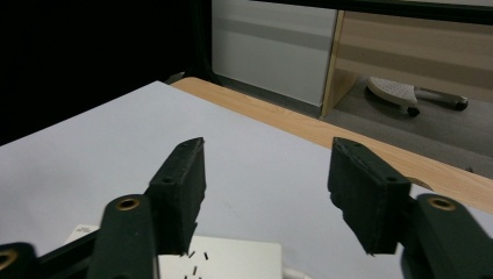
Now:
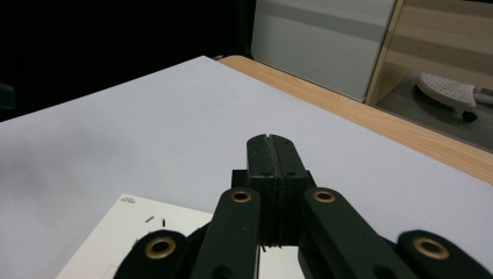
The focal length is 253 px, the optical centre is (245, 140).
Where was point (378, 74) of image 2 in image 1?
[330, 80]
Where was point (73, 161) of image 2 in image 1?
[28, 198]
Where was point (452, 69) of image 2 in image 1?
[392, 71]
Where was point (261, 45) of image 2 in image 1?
[221, 60]
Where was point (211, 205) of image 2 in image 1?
hidden
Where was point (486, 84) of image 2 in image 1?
[419, 83]
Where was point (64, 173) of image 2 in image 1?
[18, 212]
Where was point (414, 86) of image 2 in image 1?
[365, 88]
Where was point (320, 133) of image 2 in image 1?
[262, 146]
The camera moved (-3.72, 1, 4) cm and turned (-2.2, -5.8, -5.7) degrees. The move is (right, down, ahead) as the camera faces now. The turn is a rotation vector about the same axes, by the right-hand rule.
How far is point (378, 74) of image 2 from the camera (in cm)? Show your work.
In image 1: (330, 80)
Lens distortion: small
Without the rotation = (330, 80) rotated by (2.2, 5.8, 5.7) degrees = (367, 77)
Disparity in x = 367 − 378 = -11 px
Pixels from centre = 367 − 245 = 122 px
Depth = (focal length × move right − pixels from centre × move ahead) / disparity = (253 × (-3.72) − 122 × 4) / (-11) = (-941.16 − 488) / (-11) = -1429.16 / (-11) = 129.9 cm
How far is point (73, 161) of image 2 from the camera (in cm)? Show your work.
In image 1: (28, 198)
Lens distortion: small
Without the rotation = (28, 198) rotated by (2.2, 5.8, 5.7) degrees = (66, 165)
Disparity in x = 66 − 73 = -7 px, too small to triangulate
Depth by eye ≈ 31.1 cm
